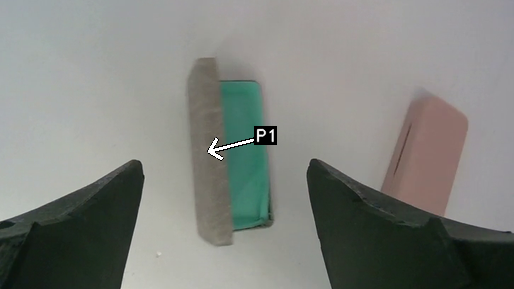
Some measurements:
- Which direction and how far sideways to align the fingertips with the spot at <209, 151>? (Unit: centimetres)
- left by 1.4 cm
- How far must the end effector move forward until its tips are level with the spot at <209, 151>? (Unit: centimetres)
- 6.5 cm
